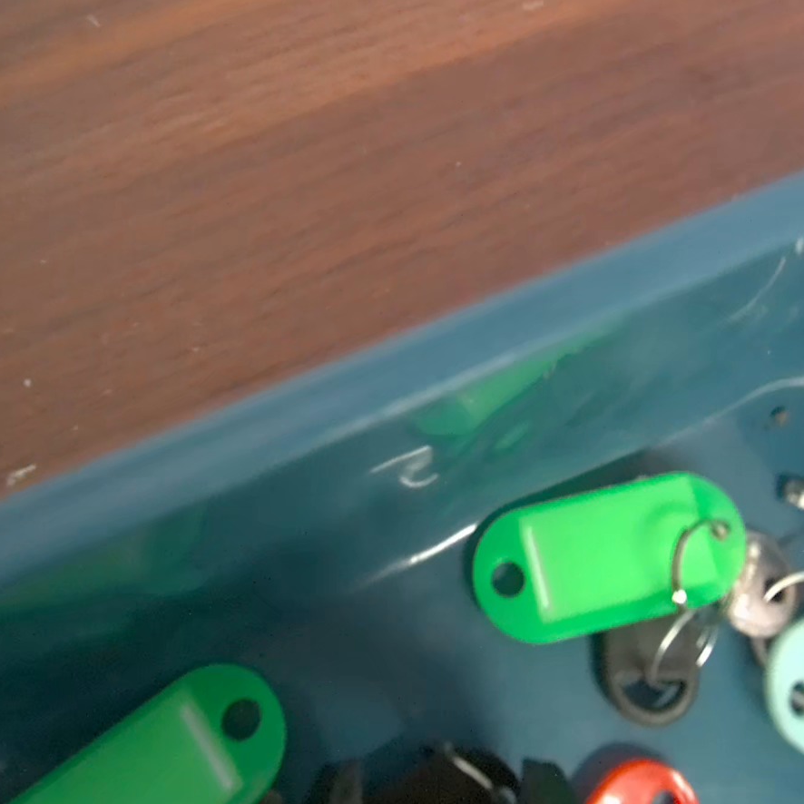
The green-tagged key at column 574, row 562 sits 0.11 meters from the camera.
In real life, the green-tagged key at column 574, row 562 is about 0.05 meters long.
